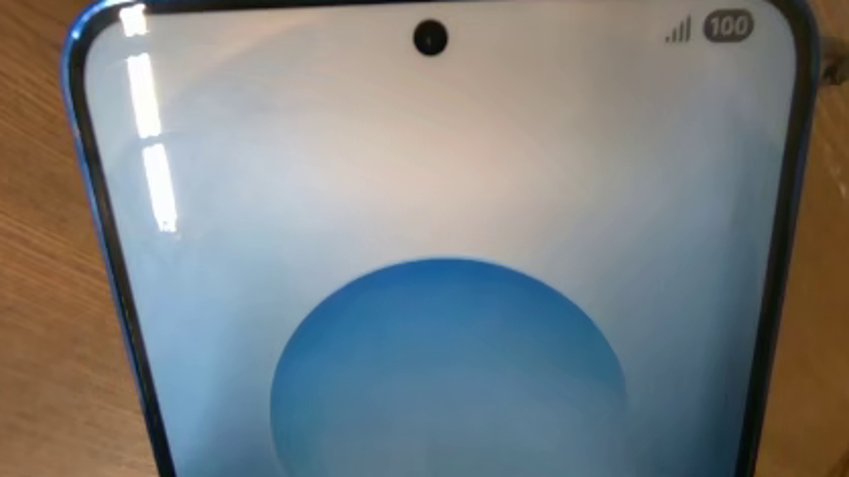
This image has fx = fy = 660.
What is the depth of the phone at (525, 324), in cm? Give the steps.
True span ~ 7.4 cm
Edges: (126, 338), (775, 316)
Span in pixels = sqrt((775 - 126)**2 + (338 - 316)**2) = 649 px
Distance = focal length * true span / span in pixels = 660 * 7.4 / 649 = 7.5 cm
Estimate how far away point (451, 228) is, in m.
0.07
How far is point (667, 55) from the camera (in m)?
0.06
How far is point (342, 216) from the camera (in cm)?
7.1
